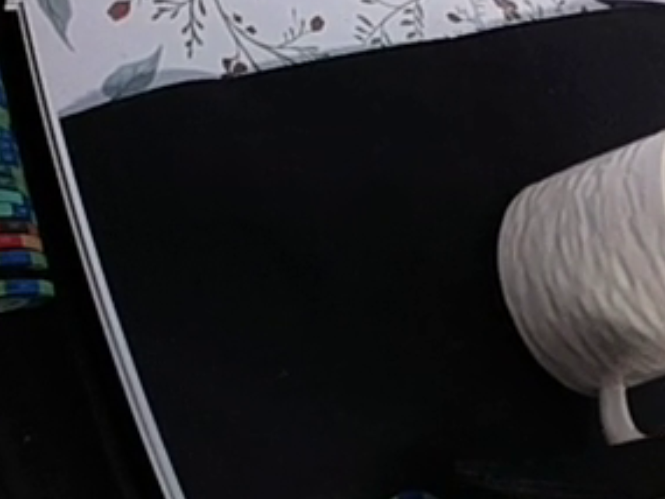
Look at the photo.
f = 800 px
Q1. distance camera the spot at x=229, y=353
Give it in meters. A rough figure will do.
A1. 0.24 meters.

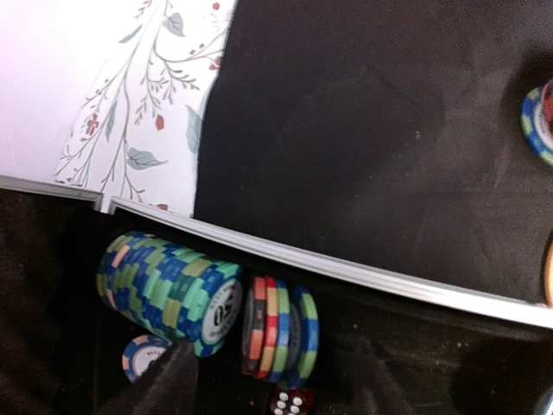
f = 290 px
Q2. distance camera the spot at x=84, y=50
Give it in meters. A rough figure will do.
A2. 0.17 meters.

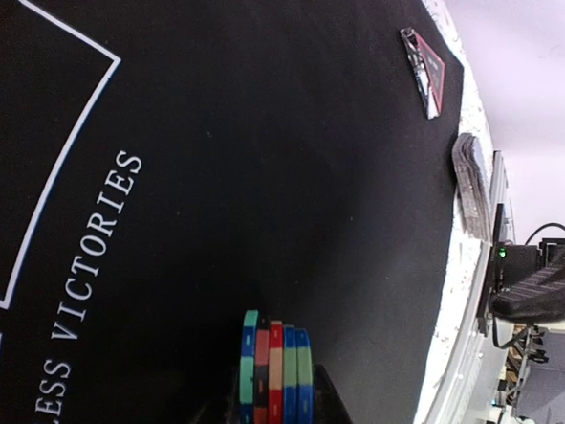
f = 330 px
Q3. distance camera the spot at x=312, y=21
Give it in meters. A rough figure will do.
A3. 0.13 meters.

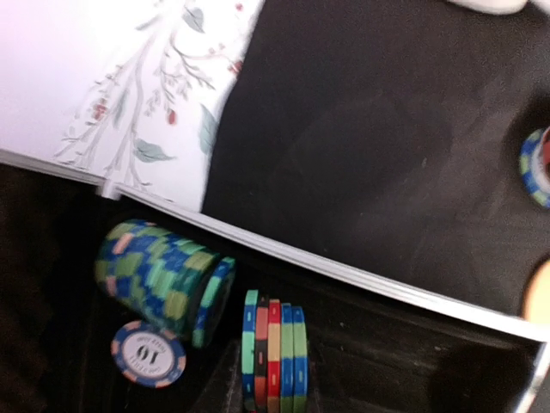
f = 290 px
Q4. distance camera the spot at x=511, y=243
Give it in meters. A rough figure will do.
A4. 0.11 meters.

